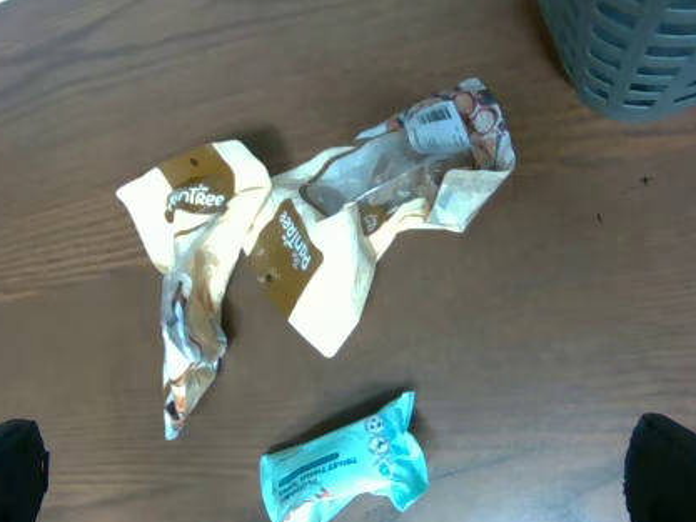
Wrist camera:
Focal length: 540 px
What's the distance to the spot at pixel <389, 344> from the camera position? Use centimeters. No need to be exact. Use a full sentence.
Looking through the camera, the spot at pixel <389, 344> is about 40cm away.

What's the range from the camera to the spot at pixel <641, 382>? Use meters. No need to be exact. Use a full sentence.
The estimated depth of the spot at pixel <641, 382> from the camera is 0.36m.

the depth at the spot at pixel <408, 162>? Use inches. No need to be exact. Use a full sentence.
Seen from the camera, the spot at pixel <408, 162> lies at a depth of 15in.

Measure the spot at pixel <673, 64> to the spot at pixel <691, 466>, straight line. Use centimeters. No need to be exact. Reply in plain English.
Straight-line distance, the spot at pixel <673, 64> to the spot at pixel <691, 466>: 28cm.

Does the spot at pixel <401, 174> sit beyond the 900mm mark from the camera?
no

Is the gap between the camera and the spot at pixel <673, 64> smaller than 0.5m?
yes

